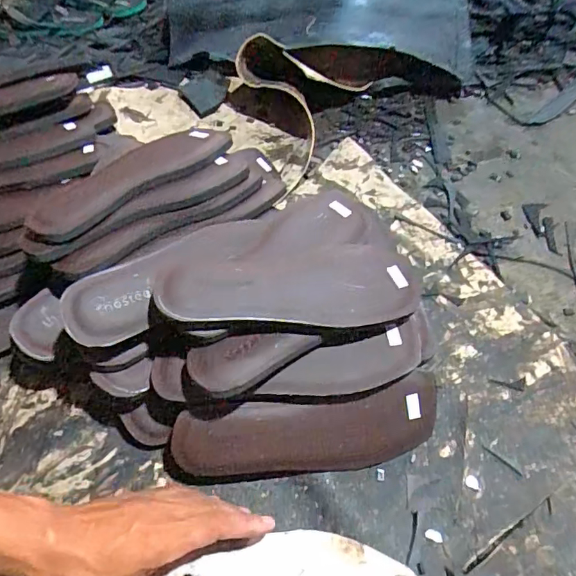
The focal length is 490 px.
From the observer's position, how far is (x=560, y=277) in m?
0.63

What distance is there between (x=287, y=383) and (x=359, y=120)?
22.95 inches

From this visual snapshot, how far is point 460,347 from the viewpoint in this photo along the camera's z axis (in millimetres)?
572

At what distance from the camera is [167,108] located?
0.86 meters

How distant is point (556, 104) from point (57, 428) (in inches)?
36.08

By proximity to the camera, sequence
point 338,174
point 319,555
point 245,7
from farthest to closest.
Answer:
point 245,7 > point 338,174 > point 319,555

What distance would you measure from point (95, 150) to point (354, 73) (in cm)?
46.8

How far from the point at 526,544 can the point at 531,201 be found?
0.46 m

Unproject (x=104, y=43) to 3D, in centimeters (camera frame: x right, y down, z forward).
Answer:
(-38.2, -50.9, 102.8)

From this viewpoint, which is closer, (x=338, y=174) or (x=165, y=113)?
(x=338, y=174)

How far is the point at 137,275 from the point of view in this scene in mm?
466

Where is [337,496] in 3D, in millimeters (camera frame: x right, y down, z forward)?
(48, 200, 475)

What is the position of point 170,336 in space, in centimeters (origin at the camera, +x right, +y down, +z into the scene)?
(-10.5, 4.4, 44.5)

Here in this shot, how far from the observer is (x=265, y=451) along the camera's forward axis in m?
0.47

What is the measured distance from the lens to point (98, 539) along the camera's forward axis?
1.165ft

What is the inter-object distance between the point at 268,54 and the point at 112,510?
69.7 centimetres

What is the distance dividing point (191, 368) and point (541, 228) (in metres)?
0.52

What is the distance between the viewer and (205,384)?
1.357ft

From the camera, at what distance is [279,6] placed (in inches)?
39.57

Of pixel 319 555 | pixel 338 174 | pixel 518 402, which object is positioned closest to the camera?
pixel 319 555

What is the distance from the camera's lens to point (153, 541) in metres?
0.36

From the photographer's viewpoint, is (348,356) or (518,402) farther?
(518,402)

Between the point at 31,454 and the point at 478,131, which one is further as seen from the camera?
the point at 478,131
